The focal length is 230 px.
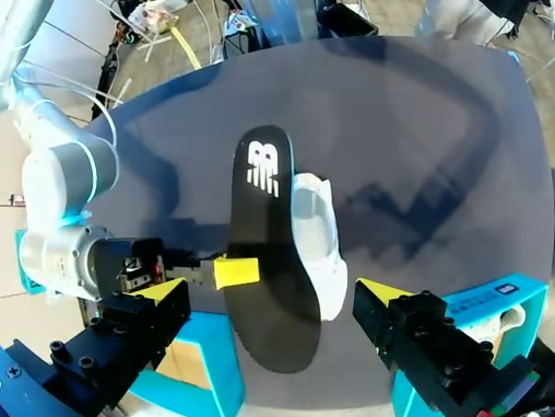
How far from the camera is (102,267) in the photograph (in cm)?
18.8

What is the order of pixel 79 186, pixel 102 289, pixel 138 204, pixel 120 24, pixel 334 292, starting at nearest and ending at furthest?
1. pixel 102 289
2. pixel 79 186
3. pixel 334 292
4. pixel 138 204
5. pixel 120 24

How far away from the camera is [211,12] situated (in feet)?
4.58

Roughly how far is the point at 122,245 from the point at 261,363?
0.619 ft

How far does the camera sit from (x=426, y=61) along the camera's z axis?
0.40 meters

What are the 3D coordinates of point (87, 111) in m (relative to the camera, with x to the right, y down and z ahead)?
(-1.832, -0.906, 1.516)

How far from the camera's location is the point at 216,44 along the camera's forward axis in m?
1.36

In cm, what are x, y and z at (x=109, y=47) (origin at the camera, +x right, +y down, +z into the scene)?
(-184.1, -172.5, 154.9)

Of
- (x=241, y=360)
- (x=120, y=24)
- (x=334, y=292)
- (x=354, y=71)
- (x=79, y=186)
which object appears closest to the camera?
(x=79, y=186)

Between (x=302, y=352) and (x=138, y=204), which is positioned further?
(x=138, y=204)

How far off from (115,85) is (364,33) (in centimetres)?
219.9

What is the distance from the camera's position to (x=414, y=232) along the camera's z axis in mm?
420

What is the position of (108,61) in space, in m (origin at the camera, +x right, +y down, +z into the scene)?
(-1.798, -1.524, 1.582)

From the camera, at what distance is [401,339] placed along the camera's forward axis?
0.194 feet

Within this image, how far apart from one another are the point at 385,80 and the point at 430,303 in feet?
1.71

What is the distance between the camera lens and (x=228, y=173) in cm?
50.7

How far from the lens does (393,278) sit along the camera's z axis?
429 mm

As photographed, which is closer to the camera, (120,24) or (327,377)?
(327,377)

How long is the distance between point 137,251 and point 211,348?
0.33 m

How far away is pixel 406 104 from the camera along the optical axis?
0.42 m

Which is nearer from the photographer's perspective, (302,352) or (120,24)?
(302,352)

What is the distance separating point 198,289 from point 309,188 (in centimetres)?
37.7

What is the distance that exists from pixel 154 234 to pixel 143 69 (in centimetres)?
182.9
